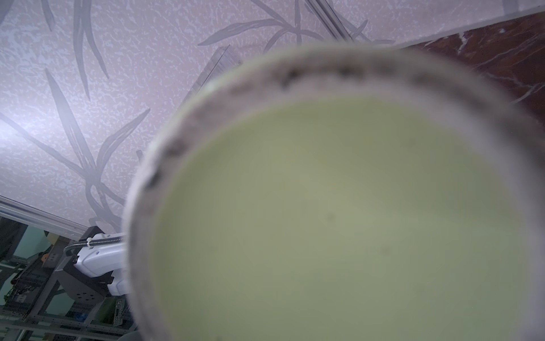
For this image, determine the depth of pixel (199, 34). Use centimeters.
It's roughly 57.9 centimeters from the lens.
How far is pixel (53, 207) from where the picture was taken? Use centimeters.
It's roughly 60.9 centimeters from the lens.
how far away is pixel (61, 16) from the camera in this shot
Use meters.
Estimated at 0.484 meters.
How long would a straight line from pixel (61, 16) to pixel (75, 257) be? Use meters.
Roughly 0.558 meters.
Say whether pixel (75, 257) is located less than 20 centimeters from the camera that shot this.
no
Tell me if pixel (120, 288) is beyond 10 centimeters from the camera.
yes
